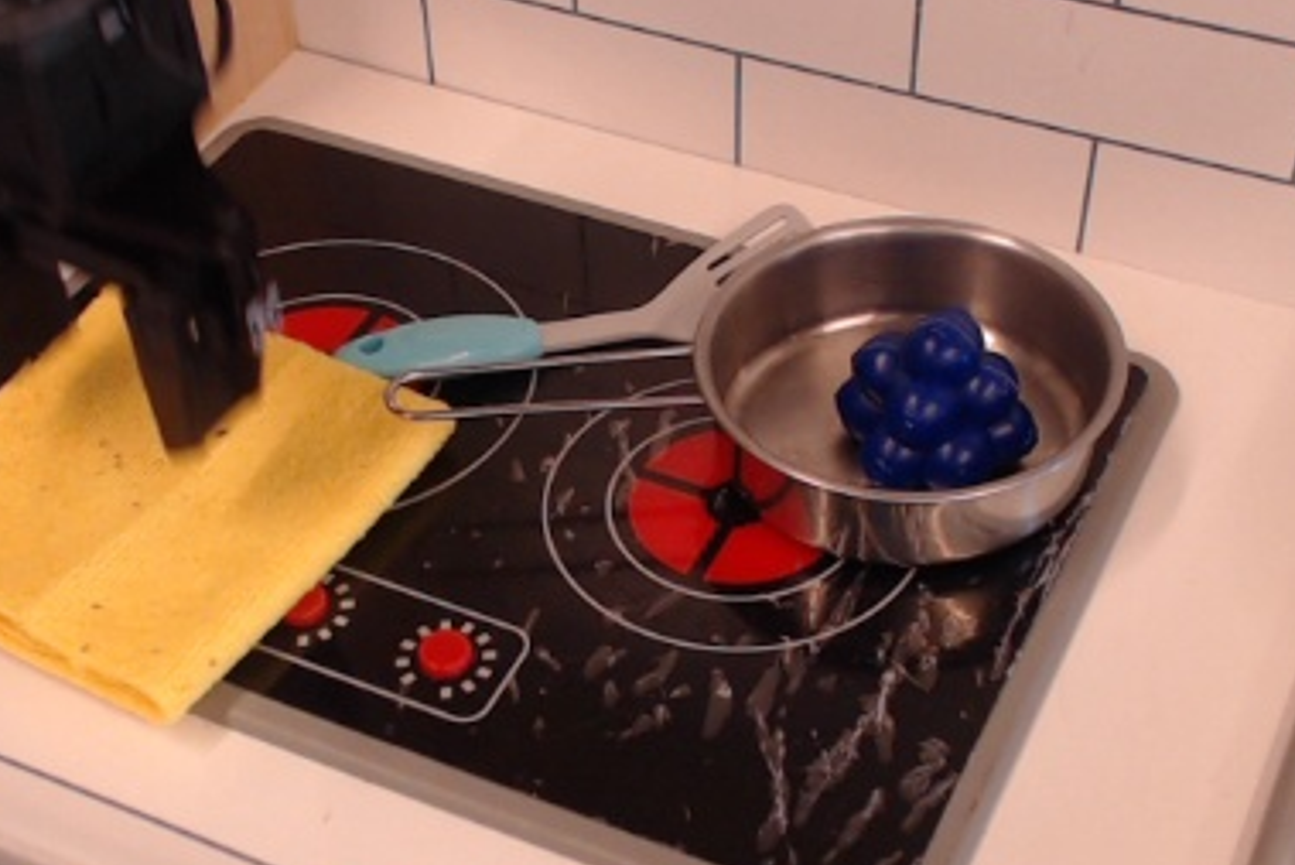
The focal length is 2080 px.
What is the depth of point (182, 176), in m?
0.430
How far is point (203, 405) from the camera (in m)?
0.448
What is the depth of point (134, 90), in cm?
42.8
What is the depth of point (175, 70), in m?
0.437
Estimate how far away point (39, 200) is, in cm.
42.6
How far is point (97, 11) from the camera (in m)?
0.409
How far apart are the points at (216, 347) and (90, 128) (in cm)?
5.1
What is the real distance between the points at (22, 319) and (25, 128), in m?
0.085
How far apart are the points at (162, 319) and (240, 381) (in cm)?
4.2
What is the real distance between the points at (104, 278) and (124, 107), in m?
0.040
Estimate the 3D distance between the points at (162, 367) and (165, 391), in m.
0.008
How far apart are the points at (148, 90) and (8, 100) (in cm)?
3.2
